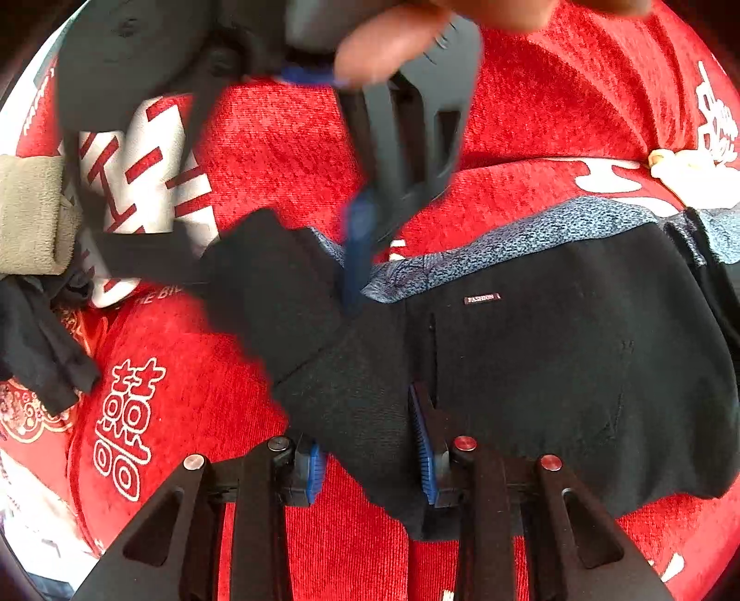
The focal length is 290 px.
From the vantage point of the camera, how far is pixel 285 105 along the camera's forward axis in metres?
0.241

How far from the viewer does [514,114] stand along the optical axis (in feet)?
0.658

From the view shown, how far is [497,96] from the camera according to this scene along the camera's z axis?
0.618 feet

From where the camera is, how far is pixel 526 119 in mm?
202

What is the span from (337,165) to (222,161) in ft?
0.488

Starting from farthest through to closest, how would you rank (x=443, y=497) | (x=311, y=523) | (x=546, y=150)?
(x=546, y=150), (x=311, y=523), (x=443, y=497)

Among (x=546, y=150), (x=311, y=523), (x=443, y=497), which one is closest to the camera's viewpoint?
(x=443, y=497)

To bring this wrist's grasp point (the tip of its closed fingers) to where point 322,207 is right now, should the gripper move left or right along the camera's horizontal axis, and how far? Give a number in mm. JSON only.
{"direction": "left", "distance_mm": 54}

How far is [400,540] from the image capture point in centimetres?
13.9

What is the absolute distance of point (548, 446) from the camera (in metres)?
0.117

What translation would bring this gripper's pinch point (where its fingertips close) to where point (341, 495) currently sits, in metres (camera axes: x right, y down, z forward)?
(-0.019, 0.090, 0.040)

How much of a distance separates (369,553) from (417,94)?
0.744ft

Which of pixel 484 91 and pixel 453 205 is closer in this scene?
pixel 484 91

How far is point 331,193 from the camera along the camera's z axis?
300mm

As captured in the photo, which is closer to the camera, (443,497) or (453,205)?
(443,497)

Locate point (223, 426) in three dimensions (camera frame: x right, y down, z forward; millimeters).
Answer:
(-132, 100, 220)

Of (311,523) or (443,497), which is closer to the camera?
(443,497)

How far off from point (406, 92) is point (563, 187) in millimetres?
268

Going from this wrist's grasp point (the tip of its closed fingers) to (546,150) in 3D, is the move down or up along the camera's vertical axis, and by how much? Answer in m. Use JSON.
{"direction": "up", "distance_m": 0.210}

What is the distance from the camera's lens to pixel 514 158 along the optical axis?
244 millimetres

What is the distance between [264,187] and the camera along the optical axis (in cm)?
30.0

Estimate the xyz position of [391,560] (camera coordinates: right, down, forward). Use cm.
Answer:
(1.4, 15.4, 13.1)

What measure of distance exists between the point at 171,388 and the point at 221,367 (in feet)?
0.248

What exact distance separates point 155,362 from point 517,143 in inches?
19.11

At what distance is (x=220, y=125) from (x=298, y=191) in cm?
13.9

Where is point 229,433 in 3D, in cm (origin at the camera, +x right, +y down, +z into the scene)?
(-12.3, 10.4, 21.5)

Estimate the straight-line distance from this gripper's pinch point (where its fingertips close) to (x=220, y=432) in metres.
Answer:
0.174
